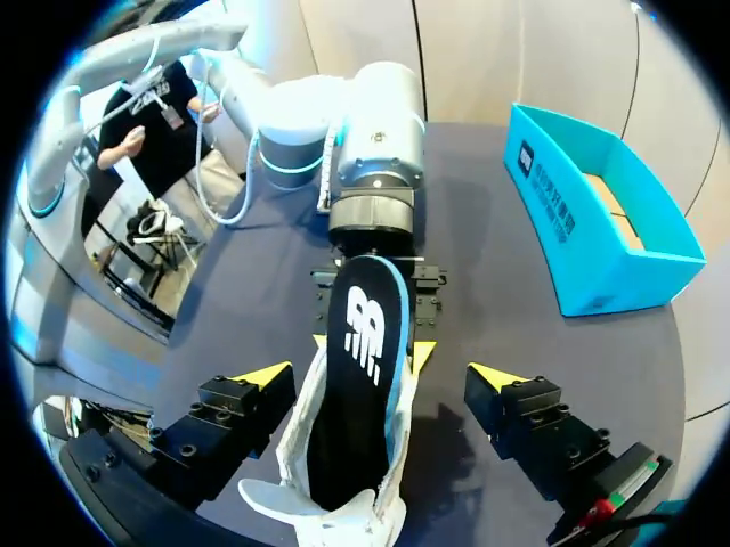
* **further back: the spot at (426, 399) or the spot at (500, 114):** the spot at (500, 114)
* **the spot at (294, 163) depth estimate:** 272 mm
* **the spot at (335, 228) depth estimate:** 168 mm
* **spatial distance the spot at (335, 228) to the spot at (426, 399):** 192 mm
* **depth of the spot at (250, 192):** 353 mm
